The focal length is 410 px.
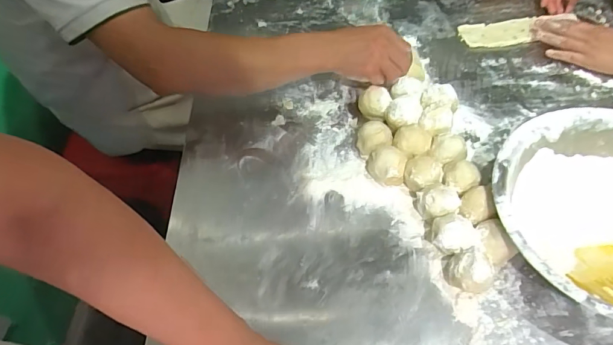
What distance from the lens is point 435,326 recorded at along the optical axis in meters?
0.493

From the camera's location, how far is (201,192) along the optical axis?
0.619m

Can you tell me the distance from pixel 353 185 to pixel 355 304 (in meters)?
0.171

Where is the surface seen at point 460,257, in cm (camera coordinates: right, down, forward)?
(18.3, 10.2, 49.0)

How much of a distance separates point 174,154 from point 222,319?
0.782 meters

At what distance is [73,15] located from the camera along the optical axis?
56.2cm

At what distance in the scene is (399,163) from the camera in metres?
0.580

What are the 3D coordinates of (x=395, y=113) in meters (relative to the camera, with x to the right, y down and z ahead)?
(0.133, -0.088, 0.617)

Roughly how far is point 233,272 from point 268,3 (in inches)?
23.61

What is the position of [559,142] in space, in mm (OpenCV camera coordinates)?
(355, -42, 579)

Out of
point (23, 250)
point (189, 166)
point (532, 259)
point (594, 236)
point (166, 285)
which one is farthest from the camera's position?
point (189, 166)

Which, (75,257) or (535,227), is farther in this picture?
(535,227)

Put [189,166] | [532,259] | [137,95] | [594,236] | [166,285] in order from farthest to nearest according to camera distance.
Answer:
1. [137,95]
2. [189,166]
3. [594,236]
4. [532,259]
5. [166,285]

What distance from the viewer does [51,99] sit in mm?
828

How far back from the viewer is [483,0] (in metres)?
0.816

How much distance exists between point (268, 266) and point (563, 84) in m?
0.567

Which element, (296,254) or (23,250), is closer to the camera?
(23,250)

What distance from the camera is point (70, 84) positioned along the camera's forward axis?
77.2cm

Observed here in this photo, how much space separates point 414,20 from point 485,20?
132mm

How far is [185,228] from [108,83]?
0.431m

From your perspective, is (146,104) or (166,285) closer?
(166,285)

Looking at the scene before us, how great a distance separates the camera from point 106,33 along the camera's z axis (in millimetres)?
557

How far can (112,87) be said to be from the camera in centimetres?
84.3
